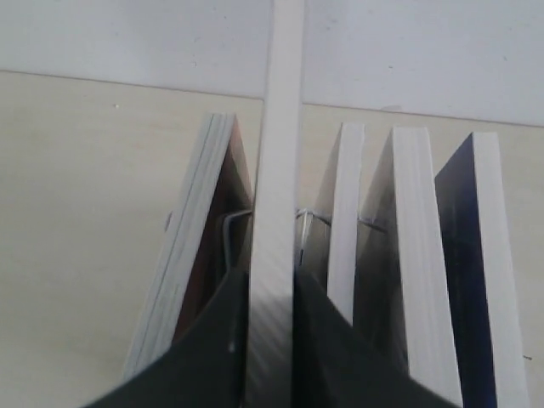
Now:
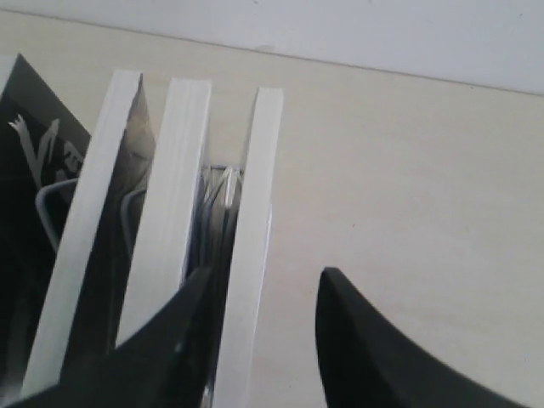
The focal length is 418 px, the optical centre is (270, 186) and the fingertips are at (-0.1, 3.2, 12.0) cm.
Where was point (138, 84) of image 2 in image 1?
[364, 134]
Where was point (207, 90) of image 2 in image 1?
[425, 134]
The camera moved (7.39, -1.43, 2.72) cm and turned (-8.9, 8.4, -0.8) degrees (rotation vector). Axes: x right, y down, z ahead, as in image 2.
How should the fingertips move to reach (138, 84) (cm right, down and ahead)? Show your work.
Same point in image 1: (364, 134)
Lens distortion: small
With the camera's turn undone = (364, 134) rotated by (8.9, -8.4, 0.8) degrees = (304, 69)
Disparity in x = 304 - 138 = 166 px
Pixels from centre = 304 - 270 = 34 px
Depth = (focal length * move right - pixels from centre * move ahead) / disparity = (418 * 7.39 - 34 * 2.72) / 166 = (3089.02 - 92.48) / 166 = 2996.54 / 166 = 18.1 cm
Right of the camera = (x - centre x) * depth / focal length = (138 - 270) * 18.1 / 418 = -5.7 cm
Down from the camera = (y - centre y) * depth / focal length = (84 - 186) * 18.1 / 418 = -4.4 cm
From the fingertips = (right, down, depth) - fingertips = (-5.7, -4.4, 18.1) - (-0.1, 3.2, 12.0) = (-5.6, -7.6, 6.1) cm
Is that point where the fingertips would close? no
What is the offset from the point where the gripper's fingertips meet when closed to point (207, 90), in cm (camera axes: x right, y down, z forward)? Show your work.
Same point in image 1: (425, 134)
Lens distortion: small
With the camera's turn undone = (425, 134) rotated by (8.9, -8.4, 0.8) degrees = (363, 72)
Disparity in x = 363 - 207 = 156 px
Pixels from centre = 363 - 270 = 93 px
Depth = (focal length * move right - pixels from centre * move ahead) / disparity = (418 * 7.39 - 93 * 2.72) / 156 = (3089.02 - 252.96) / 156 = 2836.06 / 156 = 18.2 cm
Right of the camera = (x - centre x) * depth / focal length = (207 - 270) * 18.2 / 418 = -2.7 cm
Down from the camera = (y - centre y) * depth / focal length = (90 - 186) * 18.2 / 418 = -4.2 cm
From the fingertips = (right, down, depth) - fingertips = (-2.7, -4.2, 18.2) - (-0.1, 3.2, 12.0) = (-2.6, -7.4, 6.2) cm
Is that point where the fingertips would close? no
